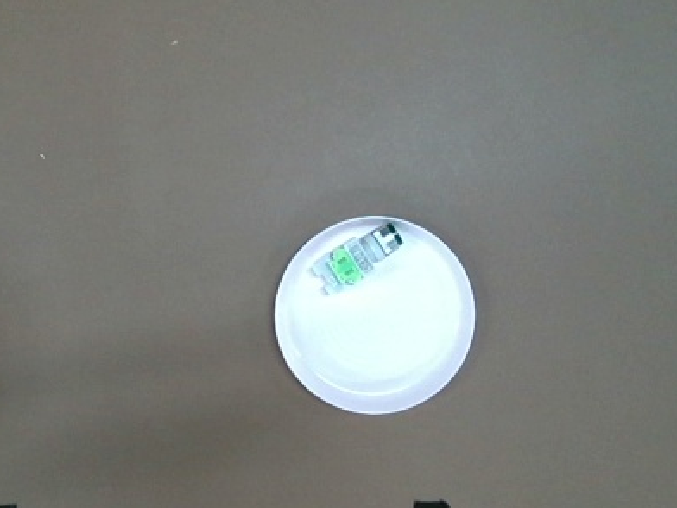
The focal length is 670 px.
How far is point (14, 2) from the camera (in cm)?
64.0
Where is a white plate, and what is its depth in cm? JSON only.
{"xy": [379, 346], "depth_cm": 63.5}
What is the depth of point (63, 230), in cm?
65.1
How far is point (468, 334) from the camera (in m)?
0.615
